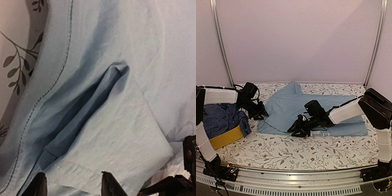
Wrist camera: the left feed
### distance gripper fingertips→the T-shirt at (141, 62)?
around 11.9 cm

